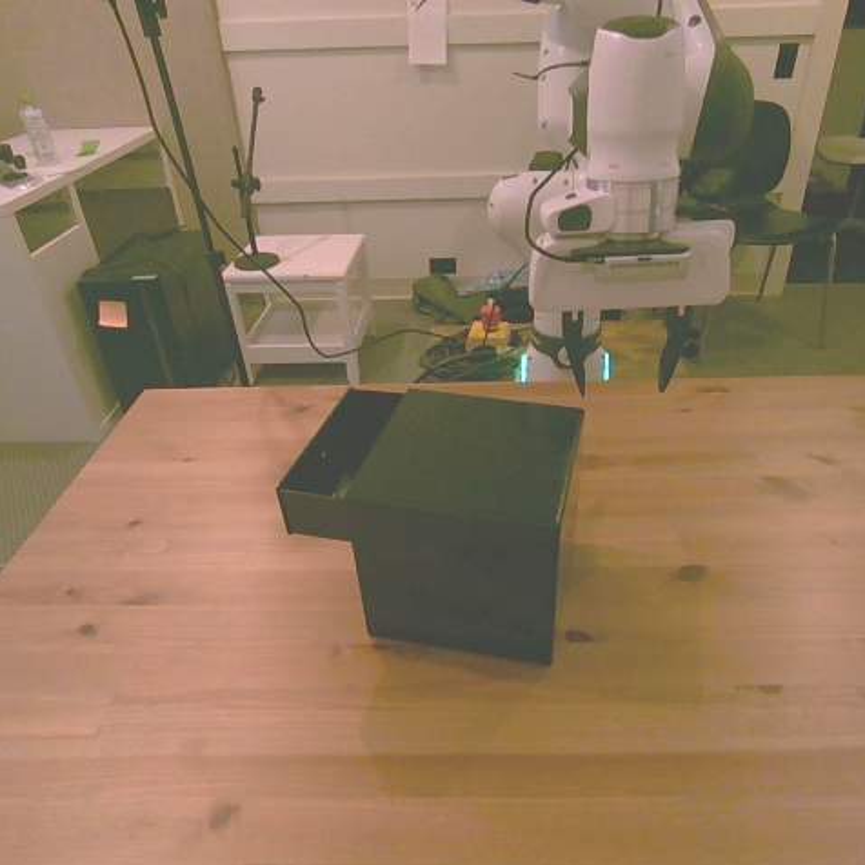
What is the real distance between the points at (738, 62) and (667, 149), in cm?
14.1
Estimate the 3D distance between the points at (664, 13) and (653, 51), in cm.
23.1
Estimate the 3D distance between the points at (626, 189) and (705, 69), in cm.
15.8
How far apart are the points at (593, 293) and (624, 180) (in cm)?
11.1
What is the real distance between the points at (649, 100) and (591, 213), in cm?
10.2
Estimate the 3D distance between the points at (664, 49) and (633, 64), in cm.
2.7
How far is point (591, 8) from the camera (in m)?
0.798
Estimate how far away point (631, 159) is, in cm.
62.1
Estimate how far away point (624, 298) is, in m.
0.699
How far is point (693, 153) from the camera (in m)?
0.709
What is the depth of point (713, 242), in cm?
67.3
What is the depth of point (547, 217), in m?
0.659
